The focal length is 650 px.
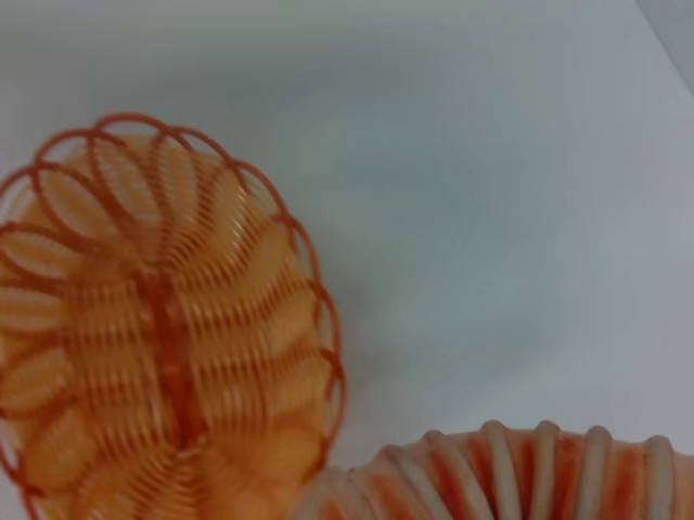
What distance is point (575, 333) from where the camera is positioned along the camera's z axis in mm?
319

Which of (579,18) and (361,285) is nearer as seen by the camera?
(361,285)

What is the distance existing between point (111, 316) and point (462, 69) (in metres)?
0.219

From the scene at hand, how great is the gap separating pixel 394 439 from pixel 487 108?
17.9 centimetres

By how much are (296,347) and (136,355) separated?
2.55 inches

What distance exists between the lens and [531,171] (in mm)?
343

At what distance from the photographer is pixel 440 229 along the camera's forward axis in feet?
1.066

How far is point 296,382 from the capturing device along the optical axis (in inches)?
10.47

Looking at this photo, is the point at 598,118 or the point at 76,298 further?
the point at 598,118

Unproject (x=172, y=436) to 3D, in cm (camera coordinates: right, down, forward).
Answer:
(-7.2, 6.9, 26.2)

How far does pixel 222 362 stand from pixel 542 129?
0.207 meters

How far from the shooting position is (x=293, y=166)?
322mm

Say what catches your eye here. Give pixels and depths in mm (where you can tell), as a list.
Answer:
- basket (163, 326): 274 mm
- bread (519, 477)

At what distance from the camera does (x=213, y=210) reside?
0.942ft

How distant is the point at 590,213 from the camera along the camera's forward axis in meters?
0.341

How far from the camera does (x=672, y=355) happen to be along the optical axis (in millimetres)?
324

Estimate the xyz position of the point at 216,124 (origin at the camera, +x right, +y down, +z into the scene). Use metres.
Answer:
(-0.067, -0.067, 0.322)
